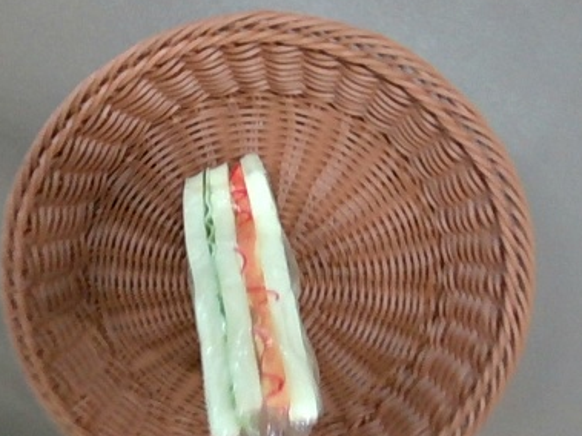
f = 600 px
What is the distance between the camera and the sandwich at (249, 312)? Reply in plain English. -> The camera sees the sandwich at (249, 312) at a depth of 11.2 inches.
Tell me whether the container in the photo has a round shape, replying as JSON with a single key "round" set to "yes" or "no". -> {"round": "yes"}
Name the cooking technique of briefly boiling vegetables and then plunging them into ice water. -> Blanching
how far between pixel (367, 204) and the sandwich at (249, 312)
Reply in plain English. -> The estimated distance from the sandwich at (249, 312) to pixel (367, 204) is 4.5 inches.
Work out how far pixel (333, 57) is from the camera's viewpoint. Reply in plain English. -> The camera is separated from pixel (333, 57) by 12.2 inches.
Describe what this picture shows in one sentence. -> A wrapped sandwich toy or packaged sandwich with white, green and red layers lies in a round brown woven basket on a grey surface.
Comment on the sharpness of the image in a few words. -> Slightly soft and grainy
